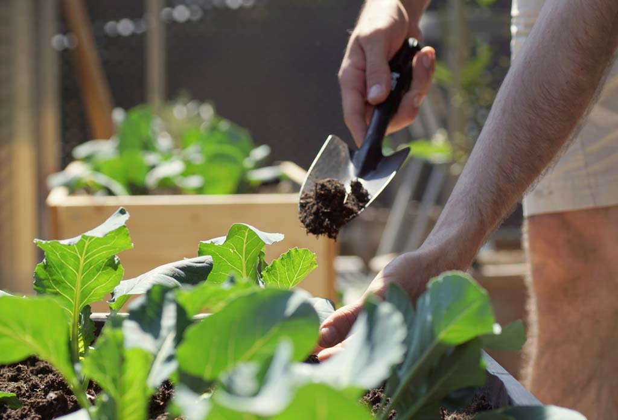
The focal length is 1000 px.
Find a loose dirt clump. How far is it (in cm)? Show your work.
Pixel: (331, 206)
Endpoints: (301, 221), (366, 189)
Apparent size = sqrt((366 - 301)^2 + (221 - 189)^2) = 72 px
Actual size ≈ 8.6 cm
Distance from the camera = focal length * actual size / apparent size = 1000 * 8.6 / 72 = 119.4 cm
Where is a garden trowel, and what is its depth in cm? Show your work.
Pixel: (372, 143)
Endpoints: (300, 195), (420, 47)
Apparent size = sqrt((420 - 300)^2 + (195 - 47)^2) = 191 px
Actual size ≈ 25.0 cm
Distance from the camera = focal length * actual size / apparent size = 1000 * 25.0 / 191 = 130.9 cm
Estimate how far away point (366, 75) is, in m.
1.36
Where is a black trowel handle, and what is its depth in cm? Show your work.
Pixel: (386, 108)
Endpoints: (360, 177), (414, 38)
Apparent size = sqrt((414 - 360)^2 + (177 - 38)^2) = 149 px
Actual size ≈ 19.9 cm
Distance from the camera = focal length * actual size / apparent size = 1000 * 19.9 / 149 = 133.6 cm
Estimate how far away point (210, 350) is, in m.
0.75
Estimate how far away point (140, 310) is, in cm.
78.5
